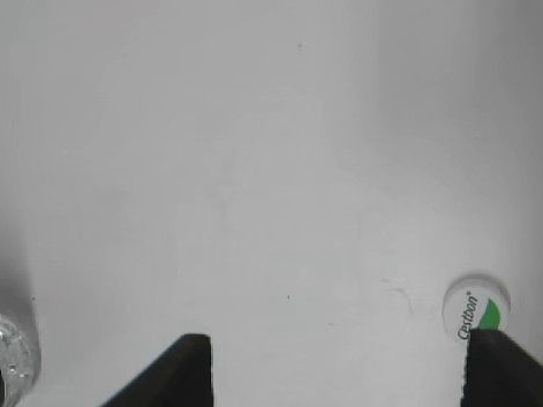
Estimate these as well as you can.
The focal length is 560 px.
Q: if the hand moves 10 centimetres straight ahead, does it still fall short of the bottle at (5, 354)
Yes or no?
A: Yes.
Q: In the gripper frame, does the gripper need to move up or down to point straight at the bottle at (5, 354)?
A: Down.
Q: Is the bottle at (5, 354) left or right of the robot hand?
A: Left.
